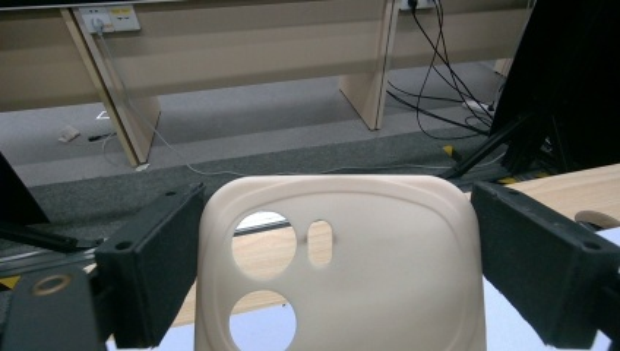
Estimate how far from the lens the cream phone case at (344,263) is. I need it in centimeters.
about 8.9 cm
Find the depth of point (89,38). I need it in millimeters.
about 1144 mm
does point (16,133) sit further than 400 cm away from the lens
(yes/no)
no
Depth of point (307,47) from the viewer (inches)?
about 55.3 in
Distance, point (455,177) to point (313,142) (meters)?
about 0.695 m
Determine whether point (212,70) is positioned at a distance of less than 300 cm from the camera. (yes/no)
yes
